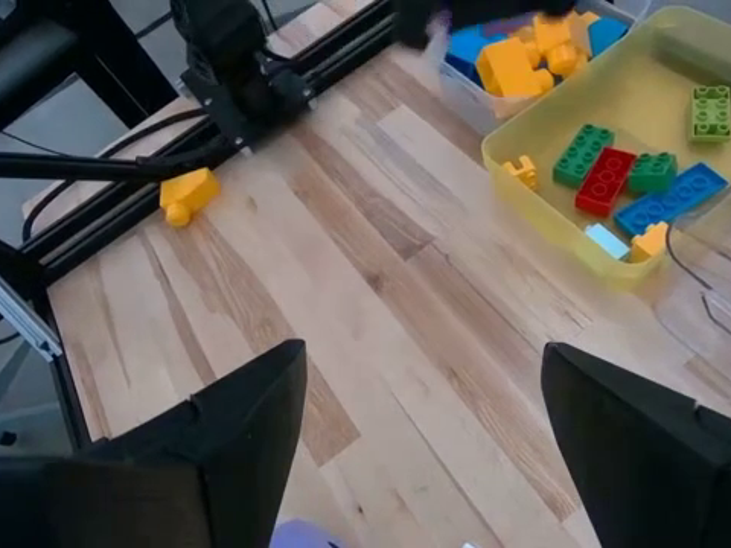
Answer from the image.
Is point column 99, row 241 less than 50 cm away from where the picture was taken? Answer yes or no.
No.

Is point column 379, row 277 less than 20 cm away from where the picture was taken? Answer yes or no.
No.

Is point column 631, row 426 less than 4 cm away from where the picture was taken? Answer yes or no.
No.

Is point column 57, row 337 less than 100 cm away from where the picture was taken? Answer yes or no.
Yes.

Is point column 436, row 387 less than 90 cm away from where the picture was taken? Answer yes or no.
Yes.

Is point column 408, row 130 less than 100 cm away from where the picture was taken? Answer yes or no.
Yes.

